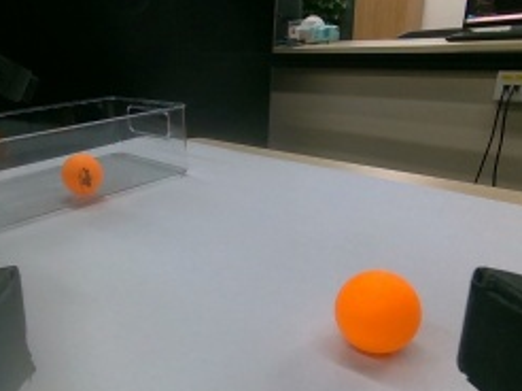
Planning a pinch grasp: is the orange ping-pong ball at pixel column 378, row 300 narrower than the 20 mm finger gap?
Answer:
No.
